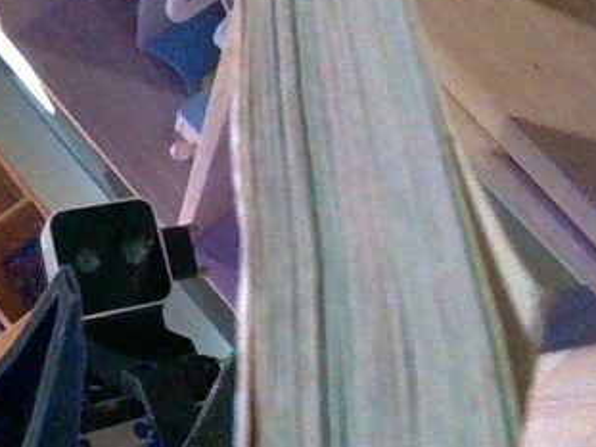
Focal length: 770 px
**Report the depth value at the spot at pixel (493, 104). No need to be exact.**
about 12 inches

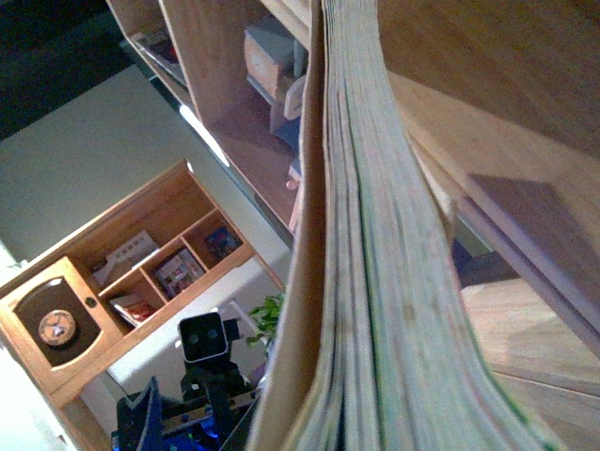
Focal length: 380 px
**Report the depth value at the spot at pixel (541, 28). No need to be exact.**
about 12 inches

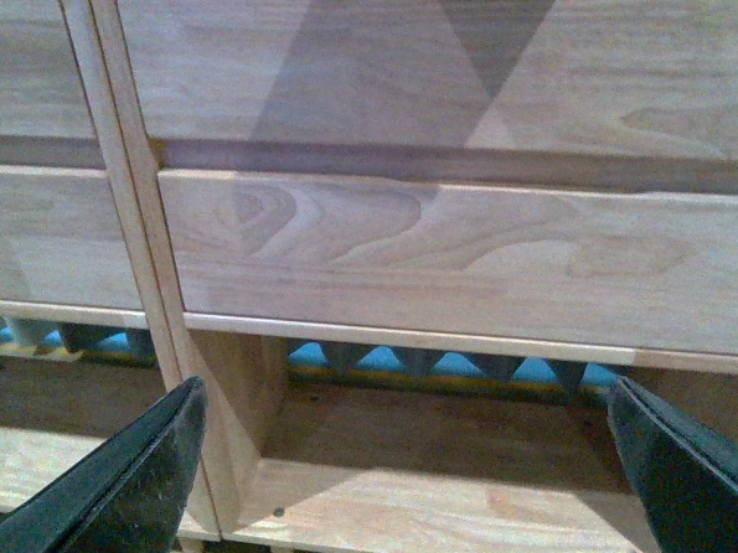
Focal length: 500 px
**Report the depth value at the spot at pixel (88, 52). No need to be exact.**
about 13 inches

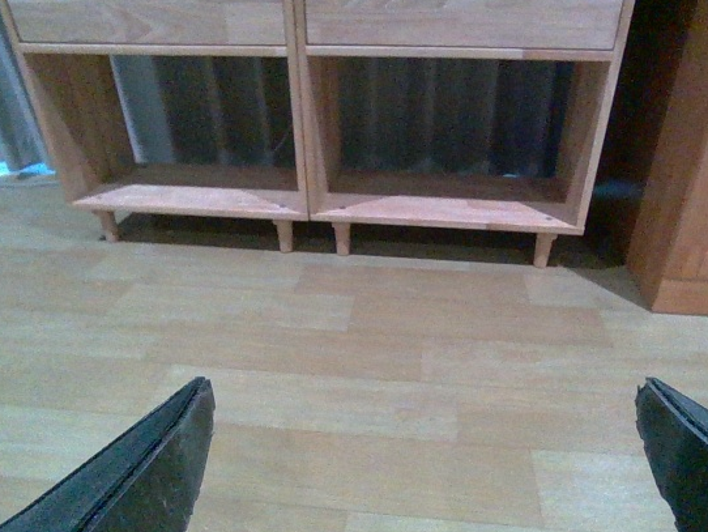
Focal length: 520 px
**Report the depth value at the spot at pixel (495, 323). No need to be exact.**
about 39 inches

